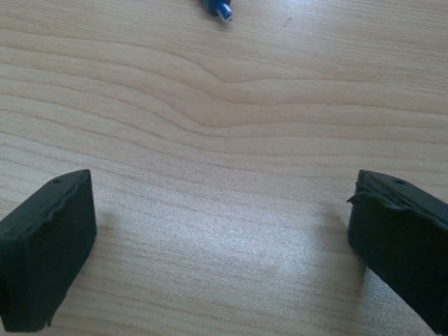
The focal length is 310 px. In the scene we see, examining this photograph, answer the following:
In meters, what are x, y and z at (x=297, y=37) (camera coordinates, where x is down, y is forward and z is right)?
(-0.063, 0.150, 0.035)

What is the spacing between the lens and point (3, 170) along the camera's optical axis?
4.12 inches

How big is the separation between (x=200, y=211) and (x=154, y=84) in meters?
0.061

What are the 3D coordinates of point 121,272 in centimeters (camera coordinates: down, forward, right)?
(3.3, 9.2, -3.2)

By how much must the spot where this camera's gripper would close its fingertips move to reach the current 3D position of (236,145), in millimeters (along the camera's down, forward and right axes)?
(-15, 6, 7)

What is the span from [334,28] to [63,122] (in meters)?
0.134

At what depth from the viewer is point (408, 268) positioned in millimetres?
73

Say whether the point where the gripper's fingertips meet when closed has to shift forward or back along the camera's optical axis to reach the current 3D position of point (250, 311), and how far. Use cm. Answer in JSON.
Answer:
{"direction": "back", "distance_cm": 2.2}

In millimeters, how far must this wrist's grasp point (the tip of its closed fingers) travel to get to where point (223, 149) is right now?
14

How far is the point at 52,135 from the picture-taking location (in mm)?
113

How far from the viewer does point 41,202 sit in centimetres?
6.5

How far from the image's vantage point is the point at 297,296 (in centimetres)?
9.4

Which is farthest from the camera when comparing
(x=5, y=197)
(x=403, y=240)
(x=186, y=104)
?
(x=186, y=104)

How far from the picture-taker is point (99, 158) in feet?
0.362

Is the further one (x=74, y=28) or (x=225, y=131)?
(x=74, y=28)

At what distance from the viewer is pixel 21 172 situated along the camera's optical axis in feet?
0.343

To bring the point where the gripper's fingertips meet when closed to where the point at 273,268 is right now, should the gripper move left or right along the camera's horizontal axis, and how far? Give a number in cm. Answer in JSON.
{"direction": "right", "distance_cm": 1.7}

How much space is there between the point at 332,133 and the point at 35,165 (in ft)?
0.375

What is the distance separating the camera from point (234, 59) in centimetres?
14.0

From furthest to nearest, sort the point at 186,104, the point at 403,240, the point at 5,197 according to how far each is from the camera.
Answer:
1. the point at 186,104
2. the point at 5,197
3. the point at 403,240

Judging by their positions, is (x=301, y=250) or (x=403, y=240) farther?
(x=301, y=250)

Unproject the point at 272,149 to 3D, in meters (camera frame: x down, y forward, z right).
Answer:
(-0.007, 0.119, 0.018)

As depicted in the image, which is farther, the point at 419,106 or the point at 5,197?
the point at 419,106

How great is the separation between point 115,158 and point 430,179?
0.382 feet

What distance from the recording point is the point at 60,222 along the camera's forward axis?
0.065 metres

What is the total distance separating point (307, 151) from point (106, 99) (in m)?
0.084

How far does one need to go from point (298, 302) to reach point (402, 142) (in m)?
0.076
